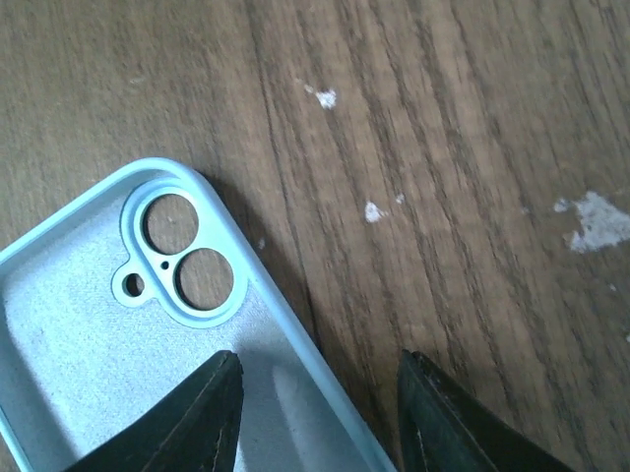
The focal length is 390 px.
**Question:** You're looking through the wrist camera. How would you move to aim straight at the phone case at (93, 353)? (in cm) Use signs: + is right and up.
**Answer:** [-6.0, +0.0]

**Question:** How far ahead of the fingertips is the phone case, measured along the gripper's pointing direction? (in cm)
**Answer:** 0.6

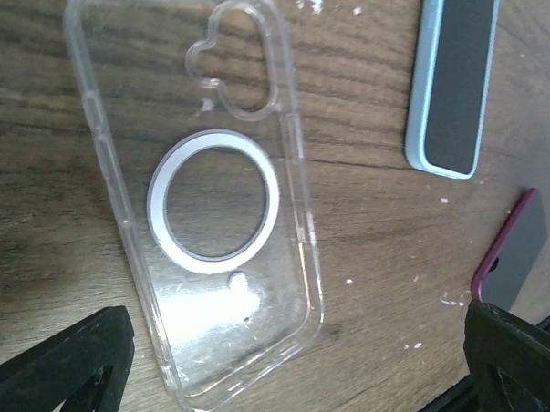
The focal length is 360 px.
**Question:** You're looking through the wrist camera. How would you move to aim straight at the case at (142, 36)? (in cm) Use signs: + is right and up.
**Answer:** [-5.1, +7.0]

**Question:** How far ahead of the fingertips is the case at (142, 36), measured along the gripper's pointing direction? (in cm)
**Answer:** 5.7

